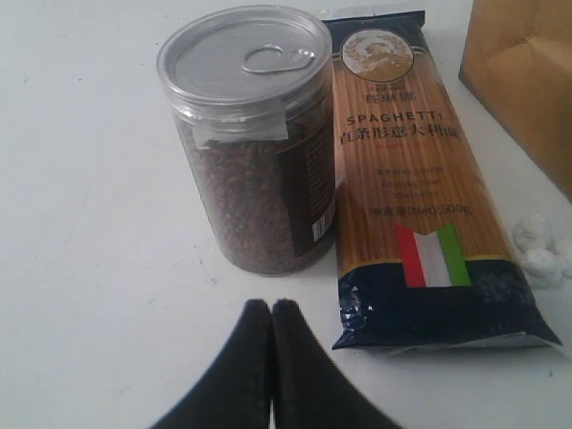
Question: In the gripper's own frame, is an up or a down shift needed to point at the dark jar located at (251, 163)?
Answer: Move up.

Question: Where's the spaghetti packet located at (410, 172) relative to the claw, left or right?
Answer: Going by the photo, right.

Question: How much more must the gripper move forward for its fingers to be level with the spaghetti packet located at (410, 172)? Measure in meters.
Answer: 0.15 meters from the fingertips.

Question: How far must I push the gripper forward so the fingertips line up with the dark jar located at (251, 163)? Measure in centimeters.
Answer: Approximately 9 centimeters.

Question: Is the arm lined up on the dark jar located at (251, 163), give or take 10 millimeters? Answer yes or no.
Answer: No.

